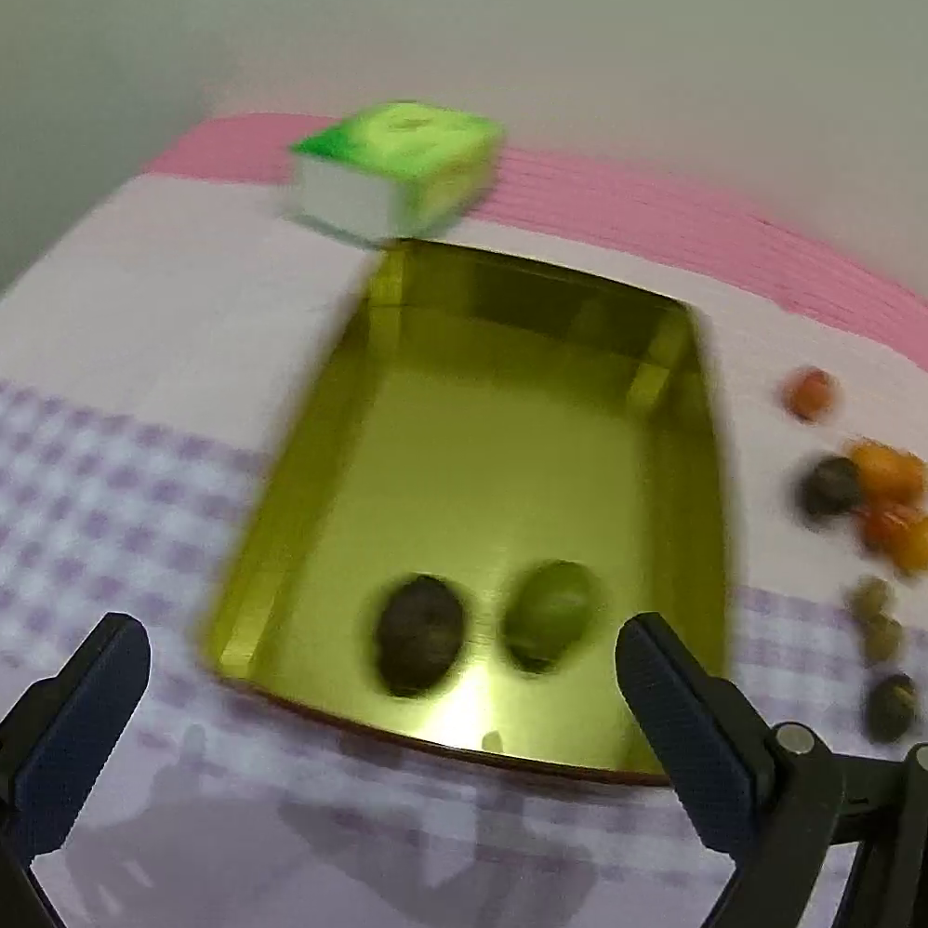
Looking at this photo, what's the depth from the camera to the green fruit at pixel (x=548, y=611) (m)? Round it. 0.20 metres
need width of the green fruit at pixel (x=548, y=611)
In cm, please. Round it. 5 centimetres
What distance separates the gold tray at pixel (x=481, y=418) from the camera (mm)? 283 millimetres
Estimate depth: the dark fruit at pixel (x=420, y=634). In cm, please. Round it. 19 centimetres
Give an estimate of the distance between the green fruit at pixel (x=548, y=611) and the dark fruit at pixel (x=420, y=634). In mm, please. 47 millimetres
